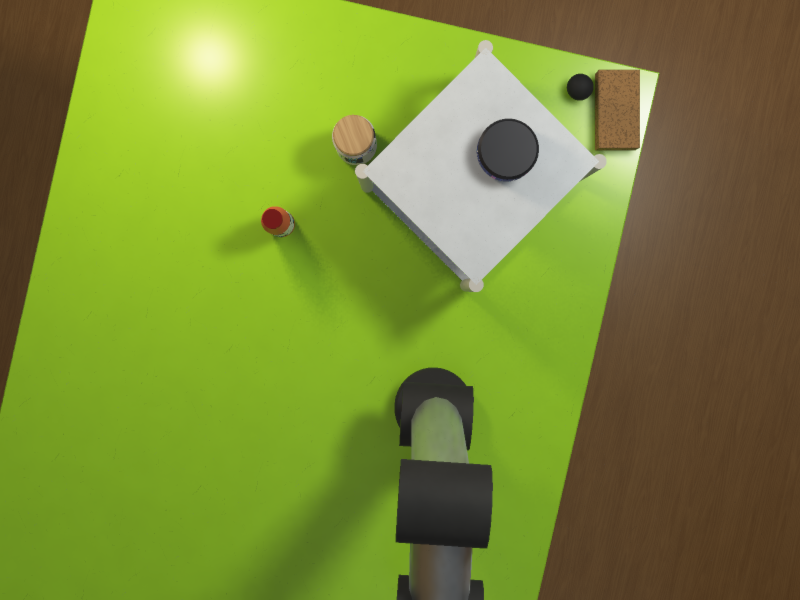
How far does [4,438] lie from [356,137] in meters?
0.759

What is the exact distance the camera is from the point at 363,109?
1790mm

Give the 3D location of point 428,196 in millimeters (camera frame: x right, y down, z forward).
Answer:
(40, -147, 1560)

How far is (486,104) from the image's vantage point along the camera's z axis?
5.112ft

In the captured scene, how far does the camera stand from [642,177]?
8.345 feet

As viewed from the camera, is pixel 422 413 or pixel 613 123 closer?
pixel 422 413

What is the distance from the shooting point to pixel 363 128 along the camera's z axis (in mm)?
1671

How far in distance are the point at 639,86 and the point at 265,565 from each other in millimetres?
982

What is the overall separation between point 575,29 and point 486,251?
45.72 inches

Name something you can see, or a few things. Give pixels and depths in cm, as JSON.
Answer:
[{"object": "jar", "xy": [354, 139], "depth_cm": 167.1}, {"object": "box", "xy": [617, 110], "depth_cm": 175.5}]

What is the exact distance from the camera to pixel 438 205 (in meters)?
1.560

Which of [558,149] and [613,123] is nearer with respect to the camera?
[558,149]

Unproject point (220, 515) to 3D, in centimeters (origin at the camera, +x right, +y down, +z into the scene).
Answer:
(-29.3, 35.2, 179.8)

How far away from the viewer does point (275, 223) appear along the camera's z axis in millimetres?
1659

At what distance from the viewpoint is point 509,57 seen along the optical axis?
5.870ft

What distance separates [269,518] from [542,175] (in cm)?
71.7

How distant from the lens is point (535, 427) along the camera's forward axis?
5.891ft

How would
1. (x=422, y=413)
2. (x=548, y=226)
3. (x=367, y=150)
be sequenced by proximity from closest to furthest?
(x=422, y=413) → (x=367, y=150) → (x=548, y=226)
